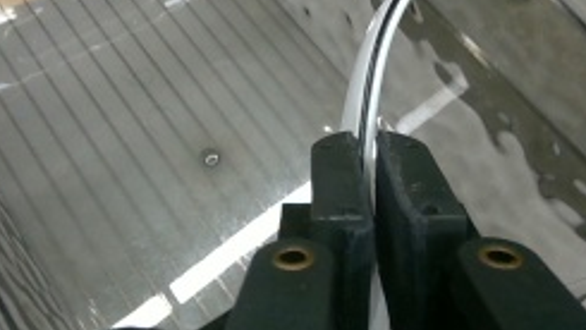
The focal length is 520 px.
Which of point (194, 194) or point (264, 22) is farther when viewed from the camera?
point (264, 22)

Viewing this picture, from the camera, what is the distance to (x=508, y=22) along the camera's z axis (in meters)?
0.20

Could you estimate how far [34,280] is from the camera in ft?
0.63

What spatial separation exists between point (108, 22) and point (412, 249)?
0.688 ft

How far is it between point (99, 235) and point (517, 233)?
0.566ft

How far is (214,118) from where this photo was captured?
0.23m

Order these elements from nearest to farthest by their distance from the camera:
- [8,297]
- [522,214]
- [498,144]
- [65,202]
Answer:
1. [8,297]
2. [498,144]
3. [65,202]
4. [522,214]

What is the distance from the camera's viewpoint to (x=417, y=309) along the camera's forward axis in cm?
7.8

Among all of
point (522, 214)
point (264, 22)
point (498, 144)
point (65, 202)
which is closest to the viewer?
point (498, 144)

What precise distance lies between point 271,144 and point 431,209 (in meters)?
0.15

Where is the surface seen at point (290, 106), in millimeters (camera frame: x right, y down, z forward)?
(-1, -27, 236)

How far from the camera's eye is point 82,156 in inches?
8.46

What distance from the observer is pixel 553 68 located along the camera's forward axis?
0.19 m

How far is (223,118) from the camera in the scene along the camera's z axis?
229 mm

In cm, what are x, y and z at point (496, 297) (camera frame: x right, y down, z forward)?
(2.5, 1.6, 6.2)

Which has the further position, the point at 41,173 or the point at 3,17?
the point at 3,17

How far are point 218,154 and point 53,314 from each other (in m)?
0.08

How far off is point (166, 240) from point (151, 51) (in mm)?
89

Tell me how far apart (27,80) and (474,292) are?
21.7cm

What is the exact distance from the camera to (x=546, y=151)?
0.16 meters

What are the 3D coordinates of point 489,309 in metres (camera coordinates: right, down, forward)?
(0.023, 0.017, 0.061)

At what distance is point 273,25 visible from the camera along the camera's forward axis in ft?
0.83

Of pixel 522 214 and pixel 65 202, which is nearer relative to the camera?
pixel 65 202
